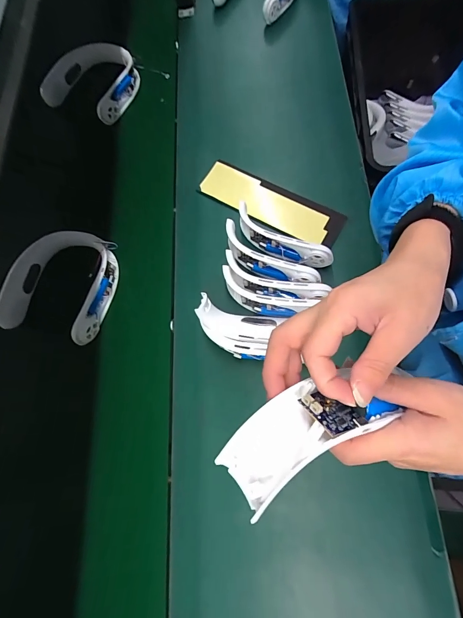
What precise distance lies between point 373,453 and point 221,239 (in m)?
0.515

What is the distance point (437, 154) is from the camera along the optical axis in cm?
25.3

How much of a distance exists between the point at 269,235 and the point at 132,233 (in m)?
0.795

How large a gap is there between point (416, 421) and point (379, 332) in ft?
0.207

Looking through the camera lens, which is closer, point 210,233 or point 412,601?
point 412,601

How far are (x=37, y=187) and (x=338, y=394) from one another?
43.77 inches

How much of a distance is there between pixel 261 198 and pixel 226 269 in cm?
18.8

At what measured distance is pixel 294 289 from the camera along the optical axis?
51.0 centimetres

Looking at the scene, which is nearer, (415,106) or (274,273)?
(274,273)

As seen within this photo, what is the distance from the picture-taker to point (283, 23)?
814mm

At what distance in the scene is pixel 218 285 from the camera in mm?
614

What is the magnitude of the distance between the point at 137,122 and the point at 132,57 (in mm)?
142

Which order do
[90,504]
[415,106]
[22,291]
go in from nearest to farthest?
1. [22,291]
2. [90,504]
3. [415,106]

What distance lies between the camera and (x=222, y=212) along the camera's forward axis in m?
0.636

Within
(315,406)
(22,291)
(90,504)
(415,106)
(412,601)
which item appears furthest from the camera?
(415,106)

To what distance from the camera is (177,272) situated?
0.603 meters

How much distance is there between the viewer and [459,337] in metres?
0.229

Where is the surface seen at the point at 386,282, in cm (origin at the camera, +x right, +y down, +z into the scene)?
(9.9, -1.8, 18.9)

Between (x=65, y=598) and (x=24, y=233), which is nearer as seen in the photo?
(x=65, y=598)

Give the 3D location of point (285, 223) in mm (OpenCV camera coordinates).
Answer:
(109, -172, 604)

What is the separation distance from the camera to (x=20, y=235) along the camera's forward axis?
3.463 ft

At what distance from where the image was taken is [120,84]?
73.0cm

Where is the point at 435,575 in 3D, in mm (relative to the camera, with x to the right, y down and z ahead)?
(288, 372, 431)
